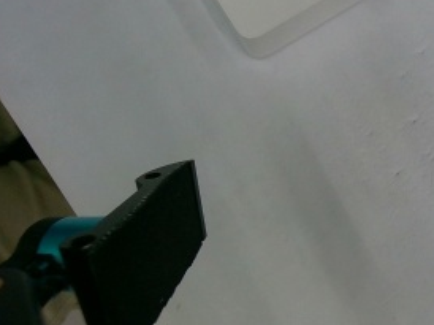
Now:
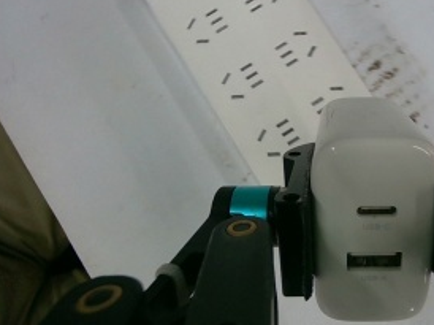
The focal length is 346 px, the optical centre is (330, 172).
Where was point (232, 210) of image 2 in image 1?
on the gripper
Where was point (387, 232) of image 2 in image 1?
out of view
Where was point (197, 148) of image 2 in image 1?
out of view
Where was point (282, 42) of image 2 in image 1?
out of view
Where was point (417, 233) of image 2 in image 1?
out of view
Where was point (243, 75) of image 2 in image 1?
out of view
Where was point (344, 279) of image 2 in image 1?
out of view
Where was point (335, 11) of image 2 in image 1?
out of view
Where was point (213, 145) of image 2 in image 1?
out of view
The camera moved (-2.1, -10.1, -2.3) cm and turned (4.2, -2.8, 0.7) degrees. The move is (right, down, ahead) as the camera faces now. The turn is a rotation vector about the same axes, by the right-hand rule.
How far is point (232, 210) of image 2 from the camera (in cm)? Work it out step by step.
Match in image 1: it moves with the camera, so can't triangulate
Depth ~ 8.7 cm
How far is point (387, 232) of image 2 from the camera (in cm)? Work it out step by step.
Match in image 1: out of view, so can't triangulate
Depth ~ 8.8 cm
